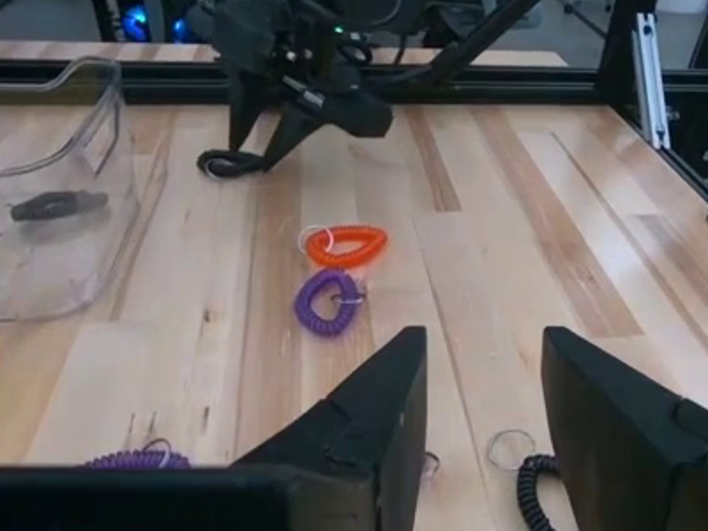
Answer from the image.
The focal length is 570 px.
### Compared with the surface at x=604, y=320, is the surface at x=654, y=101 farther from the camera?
Yes.

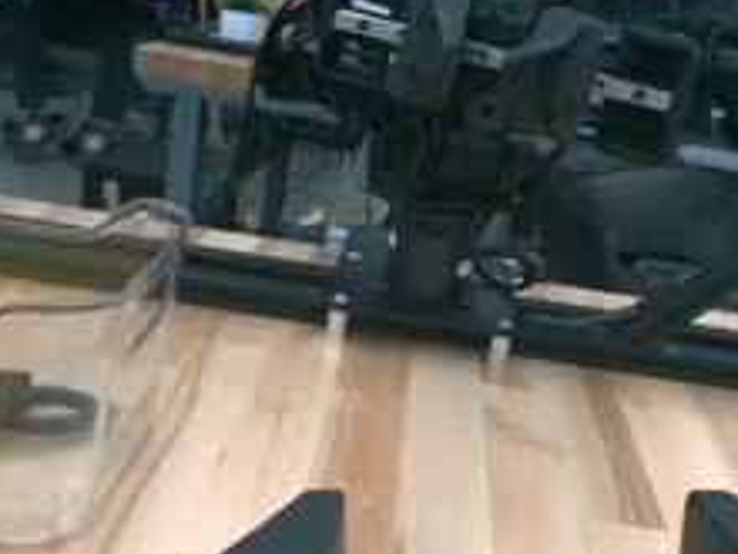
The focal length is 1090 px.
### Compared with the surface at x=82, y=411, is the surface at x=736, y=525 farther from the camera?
No.

